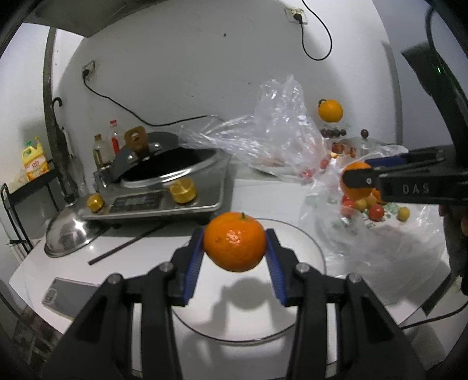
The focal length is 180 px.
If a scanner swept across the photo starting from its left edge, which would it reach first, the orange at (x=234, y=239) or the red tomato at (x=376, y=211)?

the orange

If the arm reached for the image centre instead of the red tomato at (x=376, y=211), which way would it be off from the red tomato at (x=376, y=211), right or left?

left

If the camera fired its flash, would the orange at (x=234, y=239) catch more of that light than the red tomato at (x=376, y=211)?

yes

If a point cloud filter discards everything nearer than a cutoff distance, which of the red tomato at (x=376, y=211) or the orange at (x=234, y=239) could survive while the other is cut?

the red tomato

